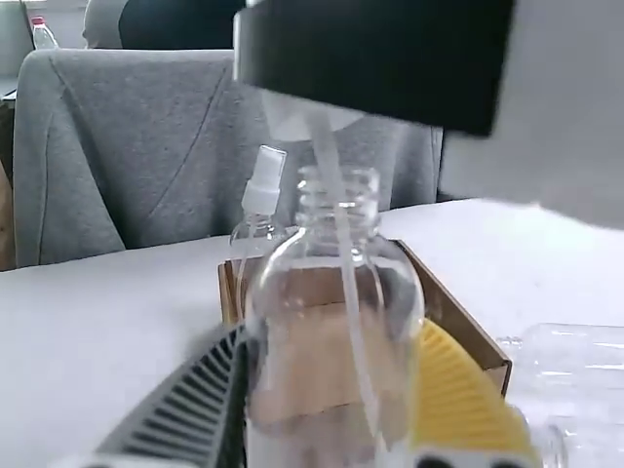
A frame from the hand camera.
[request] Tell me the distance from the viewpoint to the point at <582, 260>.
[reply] ~41.5 centimetres
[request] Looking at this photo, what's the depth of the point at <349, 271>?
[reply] ~9.3 centimetres
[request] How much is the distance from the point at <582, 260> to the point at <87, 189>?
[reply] ~47.2 centimetres
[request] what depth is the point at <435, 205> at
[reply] ~53.9 centimetres
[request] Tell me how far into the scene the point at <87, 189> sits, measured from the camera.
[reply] ~42.0 centimetres
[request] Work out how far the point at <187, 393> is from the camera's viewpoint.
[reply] ~9.1 centimetres
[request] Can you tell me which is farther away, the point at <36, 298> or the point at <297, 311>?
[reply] the point at <36, 298>
